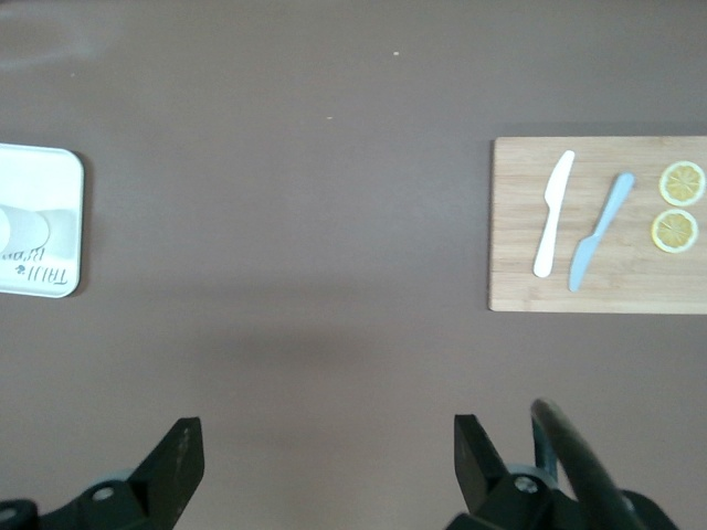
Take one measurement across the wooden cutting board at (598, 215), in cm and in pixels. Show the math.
Physical span ≈ 23.7 cm
Opposite edges: (598, 137), (598, 311)
Apparent span = 311 - 137 = 174 px
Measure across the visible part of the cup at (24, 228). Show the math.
Physical span ≈ 6.0 cm
Opposite edges: (24, 210), (24, 250)
Apparent span = 250 - 210 = 40 px
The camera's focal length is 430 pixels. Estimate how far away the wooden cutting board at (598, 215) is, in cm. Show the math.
Depth = focal length * physical span / apparent span = 430 * 23.7 / 174 = 58.6 cm
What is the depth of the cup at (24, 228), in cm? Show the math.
Depth = focal length * physical span / apparent span = 430 * 6.0 / 40 = 64.5 cm
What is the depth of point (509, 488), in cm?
10.3
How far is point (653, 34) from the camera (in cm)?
56.6
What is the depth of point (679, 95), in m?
0.569
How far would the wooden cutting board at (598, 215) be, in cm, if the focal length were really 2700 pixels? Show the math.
Depth = focal length * physical span / apparent span = 2700 * 23.7 / 174 = 367.8 cm
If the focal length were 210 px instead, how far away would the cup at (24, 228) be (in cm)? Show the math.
Depth = focal length * physical span / apparent span = 210 * 6.0 / 40 = 31.5 cm
